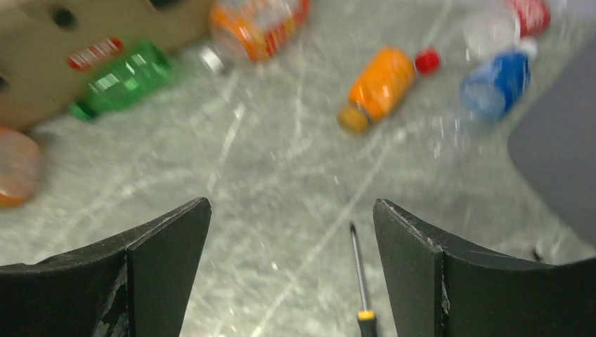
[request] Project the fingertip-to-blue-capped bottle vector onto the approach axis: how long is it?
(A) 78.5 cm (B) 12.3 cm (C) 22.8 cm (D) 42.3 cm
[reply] (C)
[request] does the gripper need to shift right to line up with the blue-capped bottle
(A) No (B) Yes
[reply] (B)
